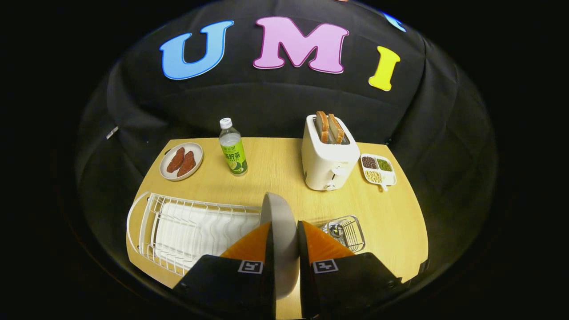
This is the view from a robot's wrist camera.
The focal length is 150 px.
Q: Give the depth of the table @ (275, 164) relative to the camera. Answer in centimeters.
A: about 50.4 centimeters
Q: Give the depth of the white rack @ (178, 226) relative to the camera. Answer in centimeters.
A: about 29.5 centimeters
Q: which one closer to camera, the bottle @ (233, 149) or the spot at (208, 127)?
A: the bottle @ (233, 149)
